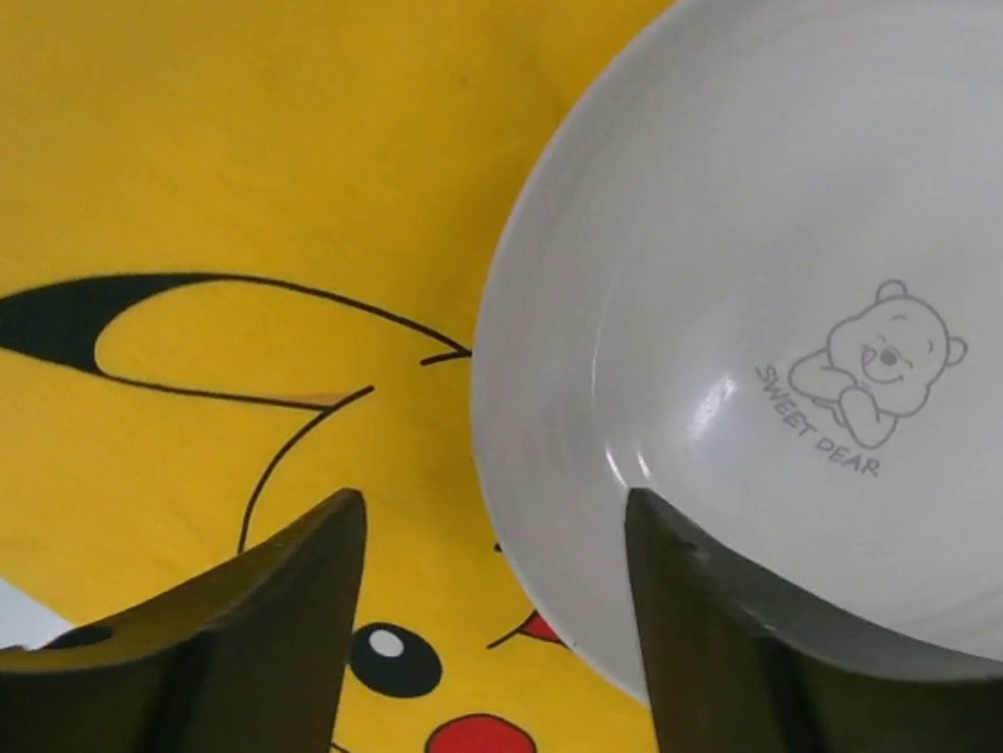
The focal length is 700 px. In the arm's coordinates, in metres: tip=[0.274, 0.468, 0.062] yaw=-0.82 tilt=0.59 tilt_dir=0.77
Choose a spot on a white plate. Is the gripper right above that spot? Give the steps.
White plate: at (823, 170)
Going straight down, the gripper lands at: (495, 475)
Offset right in the image ≈ 0.073 m
Offset up in the image ≈ 0.068 m
Image right, in the arm's axes = (cos(yaw), sin(yaw)) = (cos(-0.82), sin(-0.82)) = (0.682, -0.731)
Image up, in the arm's axes = (-sin(yaw), cos(yaw)) = (0.731, 0.682)
Move = offset right × image right + offset up × image up = 0.073 × (0.682, -0.731) + 0.068 × (0.731, 0.682) = (0.099, -0.007) m
Goal = tip + move = (0.274, 0.468) + (0.099, -0.007) = (0.373, 0.461) m
Length of the move = √(0.099² + (-0.007)²) = 0.099 m
Lined up (within 0.02 m)? 0.099 ≥ 0.02, so no
